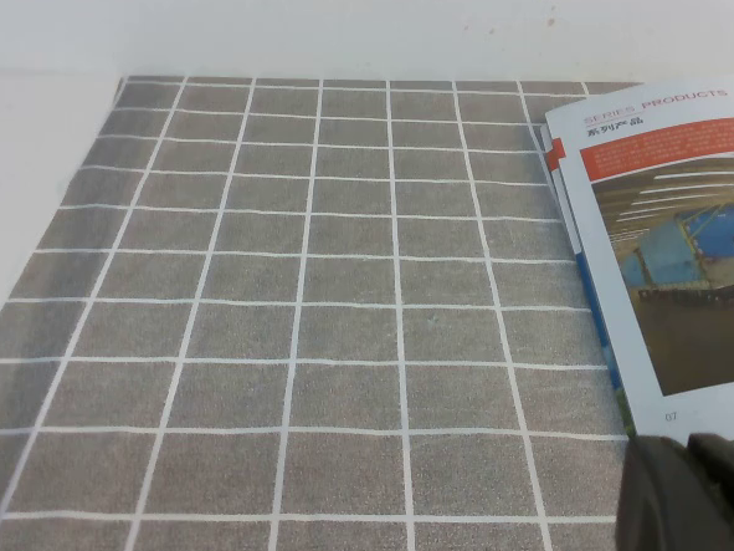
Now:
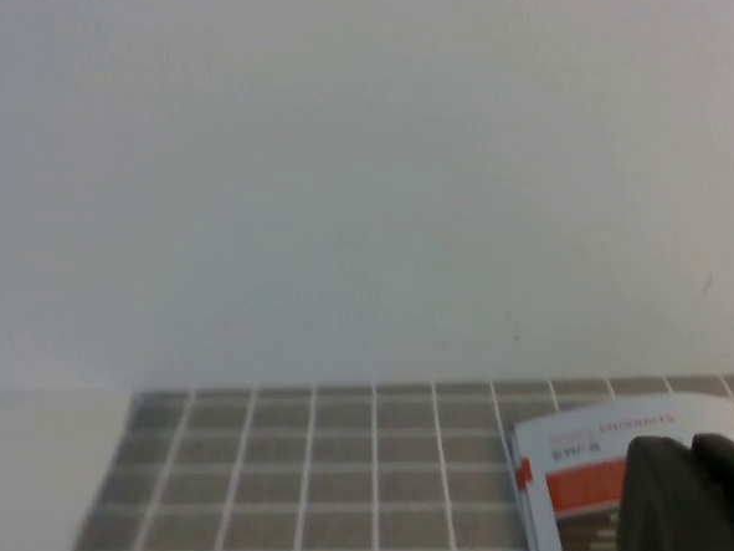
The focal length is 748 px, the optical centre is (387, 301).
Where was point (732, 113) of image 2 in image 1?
out of view
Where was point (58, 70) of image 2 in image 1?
out of view
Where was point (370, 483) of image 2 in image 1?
[387, 160]
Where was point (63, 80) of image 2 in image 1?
out of view
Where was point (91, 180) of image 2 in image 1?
out of view
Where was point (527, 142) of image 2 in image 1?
out of view
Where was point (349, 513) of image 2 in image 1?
[364, 183]
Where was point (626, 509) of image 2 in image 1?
on the gripper
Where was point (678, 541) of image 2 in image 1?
on the gripper
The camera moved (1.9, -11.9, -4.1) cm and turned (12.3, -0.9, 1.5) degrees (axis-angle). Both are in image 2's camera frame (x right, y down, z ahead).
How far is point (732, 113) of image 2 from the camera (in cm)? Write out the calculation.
In image 1: out of view, so can't triangulate
Depth ~ 51.4 cm
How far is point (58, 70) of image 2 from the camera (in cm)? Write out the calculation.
In image 1: out of view, so can't triangulate
Depth ~ 45.8 cm
